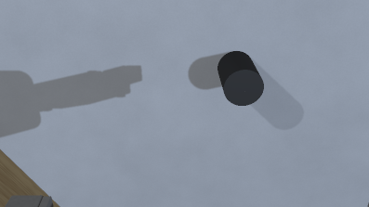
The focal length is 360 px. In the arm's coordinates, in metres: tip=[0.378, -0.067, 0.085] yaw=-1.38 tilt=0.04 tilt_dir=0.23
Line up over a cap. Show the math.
Cap: at (240, 78)
Where the gripper would land: (189, 45)
Gap right in the image: about 0.026 m
Gap up in the image: about -0.009 m
Image right, in the arm's axes = (cos(yaw), sin(yaw)) = (cos(-1.38), sin(-1.38)) = (0.190, -0.982)
Image up, in the arm's axes = (-sin(yaw), cos(yaw)) = (0.982, 0.190)
Move = gap right * image right + gap up * image up = 0.026 * (0.190, -0.982) + (-0.009) * (0.982, 0.190) = (-0.004, -0.027) m
New position = tip + move = (0.378, -0.067) + (-0.004, -0.027) = (0.374, -0.094) m
Length of the move = sqrt((-0.004)^2 + (-0.027)^2) = 0.027 m
Lined up before the move (within 0.02 m)? 0.027 >= 0.02, so no
